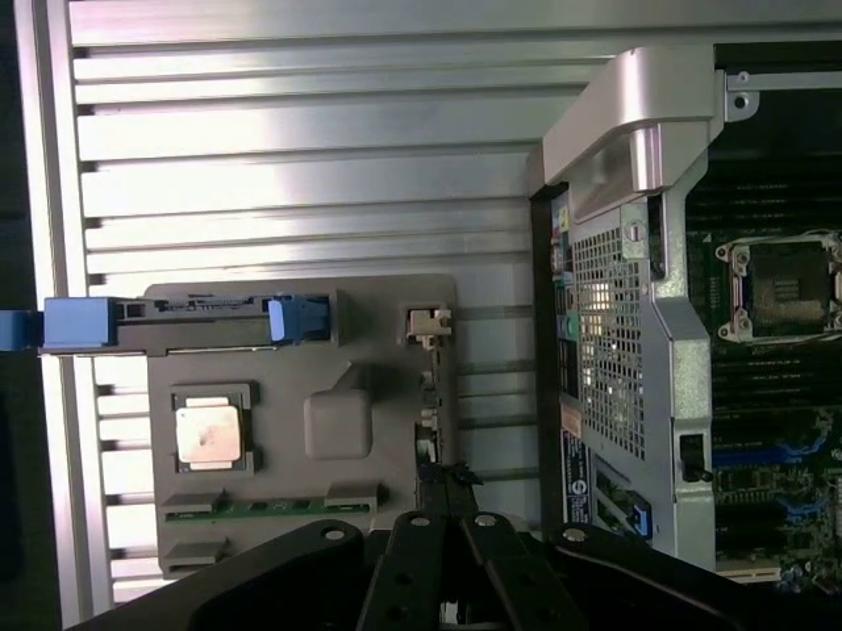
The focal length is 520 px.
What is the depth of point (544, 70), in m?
0.37
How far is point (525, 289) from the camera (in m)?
0.38
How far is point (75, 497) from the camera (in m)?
0.37
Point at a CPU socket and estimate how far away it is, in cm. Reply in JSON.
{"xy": [784, 276], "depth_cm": 36.0}
